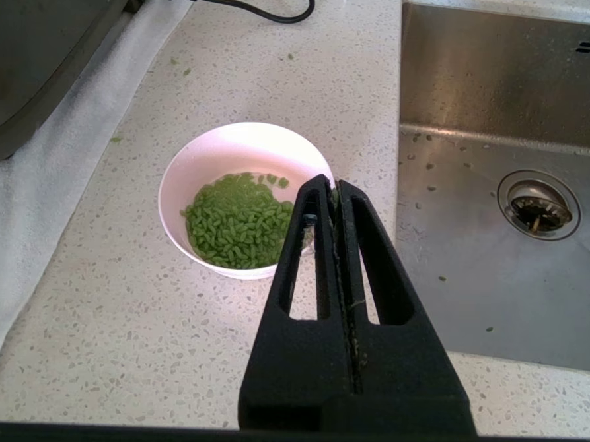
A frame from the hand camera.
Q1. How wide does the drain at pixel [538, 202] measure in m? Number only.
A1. 0.105

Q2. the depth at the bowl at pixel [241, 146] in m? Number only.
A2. 0.307

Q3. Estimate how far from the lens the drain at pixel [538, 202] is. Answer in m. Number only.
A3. 0.549

